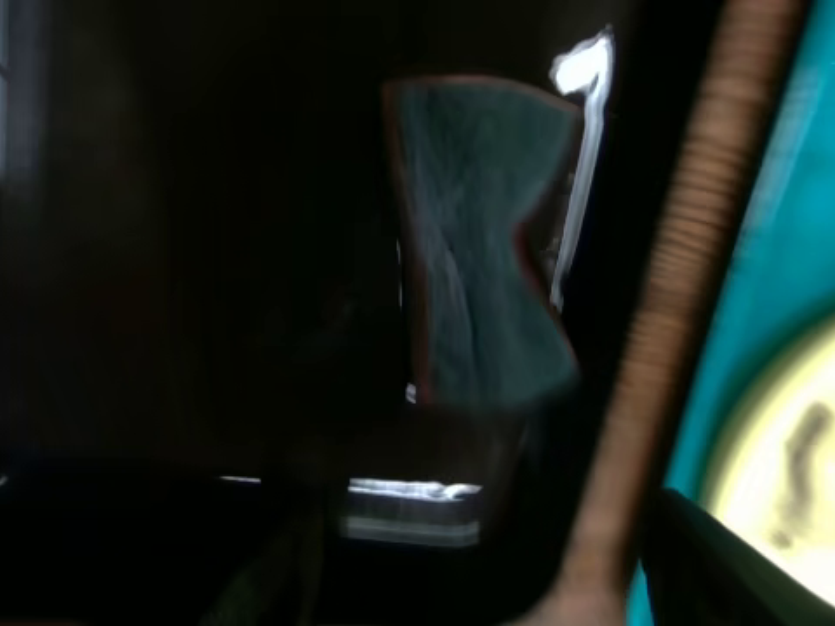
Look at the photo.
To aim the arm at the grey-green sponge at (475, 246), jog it 0.2 cm to the left and 1.5 cm up.
